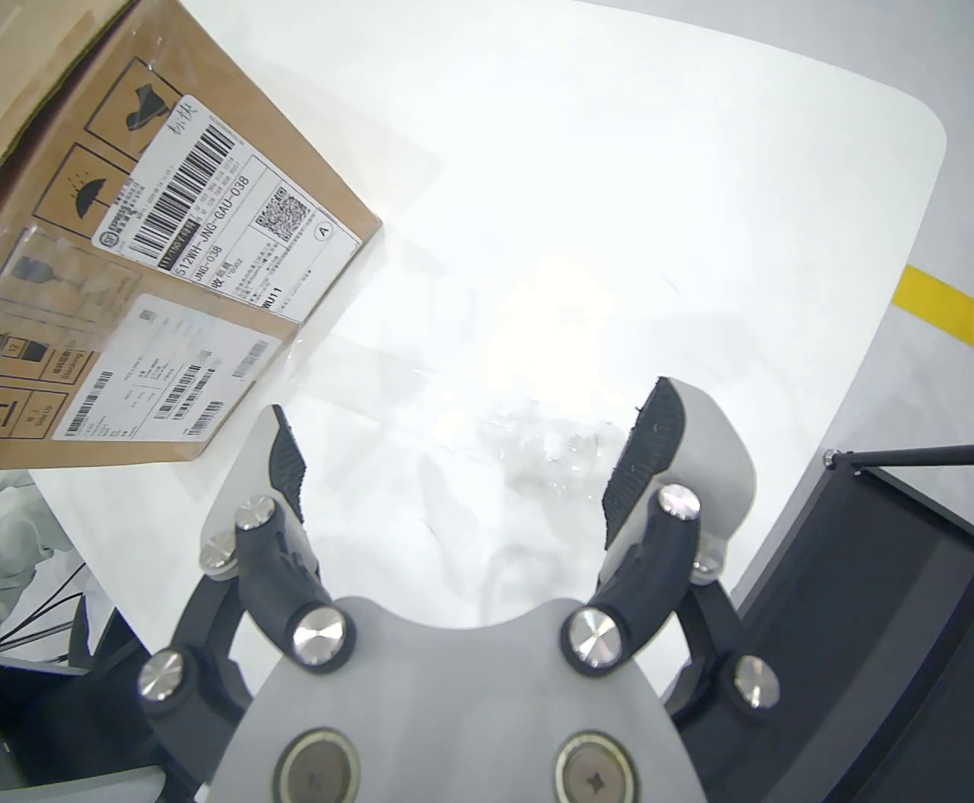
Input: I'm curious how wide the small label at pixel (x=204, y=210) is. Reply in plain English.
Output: The small label at pixel (x=204, y=210): about 7.5 centimeters.
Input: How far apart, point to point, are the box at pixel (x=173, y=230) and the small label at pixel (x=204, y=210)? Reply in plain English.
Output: About 1.7 centimeters, straight-line.
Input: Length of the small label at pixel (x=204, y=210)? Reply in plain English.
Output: close to 12.0 centimeters
